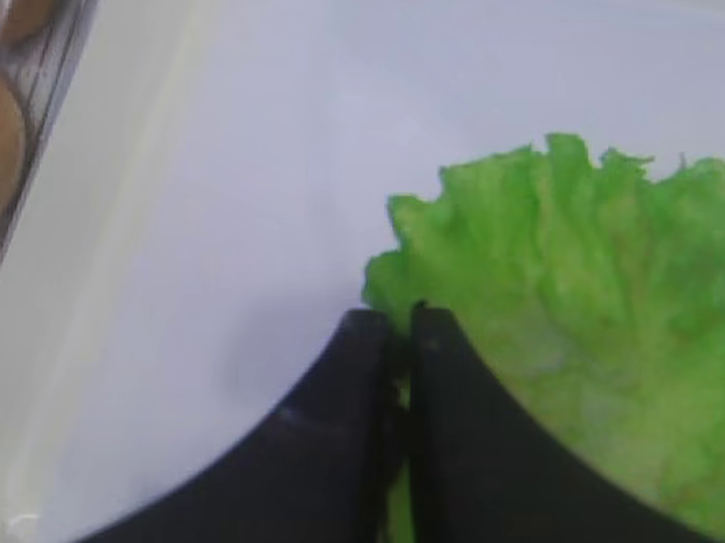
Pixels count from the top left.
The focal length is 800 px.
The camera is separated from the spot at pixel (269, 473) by 0.075 m.
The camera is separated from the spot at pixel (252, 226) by 0.228 m.
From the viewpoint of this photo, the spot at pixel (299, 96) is 0.224 m away.
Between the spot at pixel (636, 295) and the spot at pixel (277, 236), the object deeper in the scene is the spot at pixel (277, 236).
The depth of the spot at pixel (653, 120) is 0.171 m.
